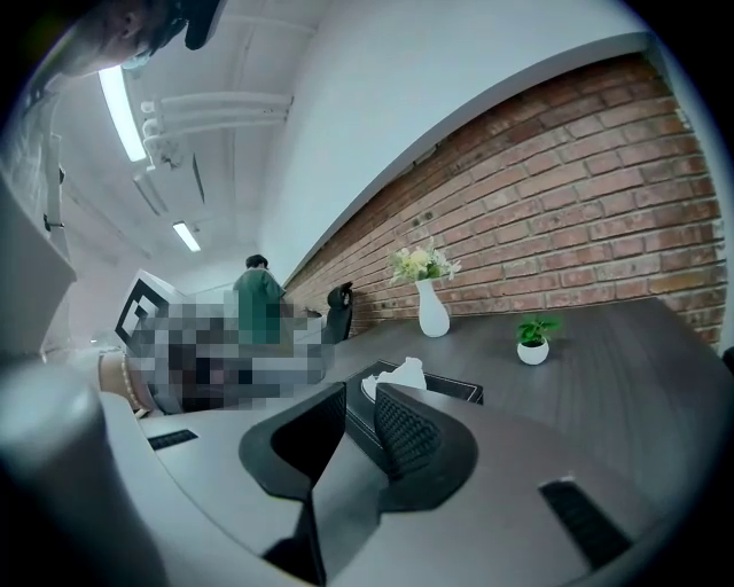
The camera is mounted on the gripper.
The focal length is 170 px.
### Which is nearest the camera out of the point at 256,162 and the point at 368,271?
The point at 368,271

### Which is farther out, the point at 256,173 or the point at 234,272?
The point at 234,272

### So which is further, the point at 439,391 or the point at 221,286?
The point at 221,286

